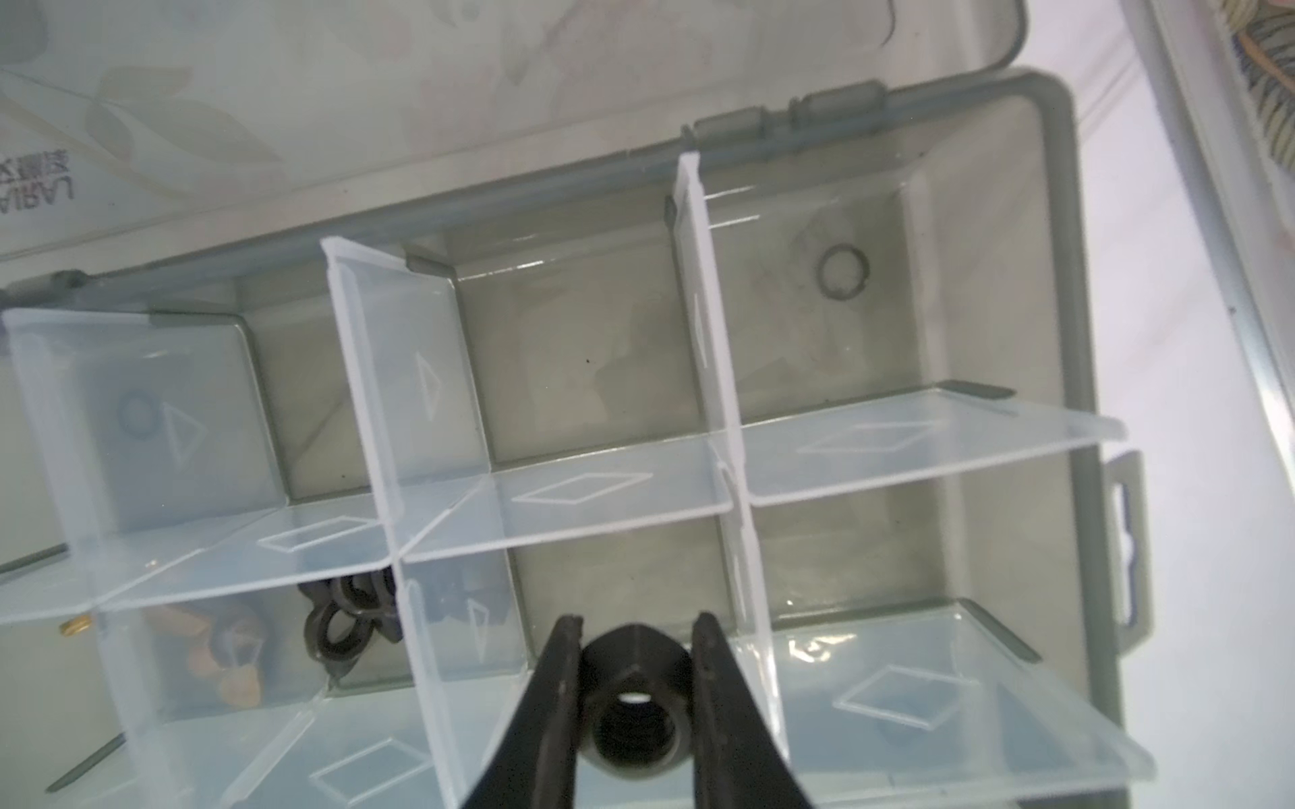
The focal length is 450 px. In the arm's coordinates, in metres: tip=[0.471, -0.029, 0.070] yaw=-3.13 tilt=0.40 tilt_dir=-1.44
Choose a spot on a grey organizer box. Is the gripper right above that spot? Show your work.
Grey organizer box: pixel (609, 411)
Where the gripper would land: (637, 649)
Error right in the picture ≈ -0.012 m
Error up in the picture ≈ 0.040 m
Picture right, in the arm's axes = (cos(yaw), sin(yaw)) = (cos(-3.13), sin(-3.13)) = (-1.000, -0.012)
Picture up, in the arm's axes = (-sin(yaw), cos(yaw)) = (0.012, -1.000)
Move = error right * picture right + error up * picture up = -0.012 * (-1.000, -0.012) + 0.040 * (0.012, -1.000) = (0.012, -0.040) m
New position = tip + move = (0.471, -0.029) + (0.012, -0.040) = (0.483, -0.069) m
Distance to move = sqrt(0.012^2 + (-0.040)^2) = 0.042 m
Lined up (within 0.02 m)? 0.042 >= 0.02, so no
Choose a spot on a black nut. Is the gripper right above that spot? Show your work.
Black nut: pixel (636, 667)
Where the gripper would land: (637, 649)
Error right in the picture ≈ 0.001 m
Error up in the picture ≈ 0.005 m (measured parallel to the ground, though from here the point appears below the landing spot)
Picture right, in the arm's axes = (cos(yaw), sin(yaw)) = (cos(-3.13), sin(-3.13)) = (-1.000, -0.012)
Picture up, in the arm's axes = (-sin(yaw), cos(yaw)) = (0.012, -1.000)
Move = error right * picture right + error up * picture up = 0.001 * (-1.000, -0.012) + 0.005 * (0.012, -1.000) = (-0.001, -0.005) m
New position = tip + move = (0.471, -0.029) + (-0.001, -0.005) = (0.470, -0.034) m
Distance to move = sqrt((-0.001)^2 + (-0.005)^2) = 0.005 m
Lined up (within 0.02 m)? 0.005 < 0.02, so yes
